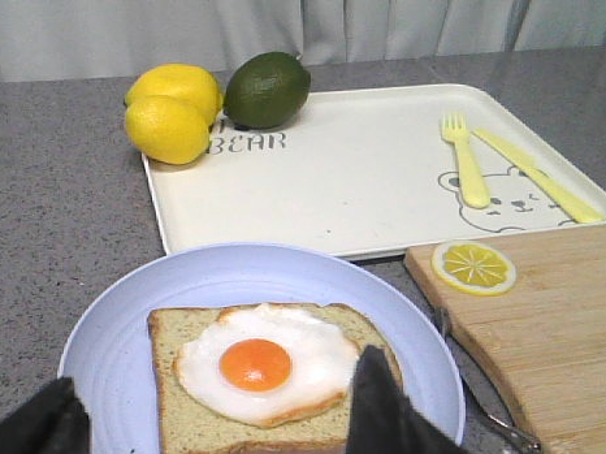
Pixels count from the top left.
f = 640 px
Estimate the distance between the camera and the bread @ (202, 442). Around 32.9 centimetres.
the lime @ (265, 91), width Around 8.1 centimetres.
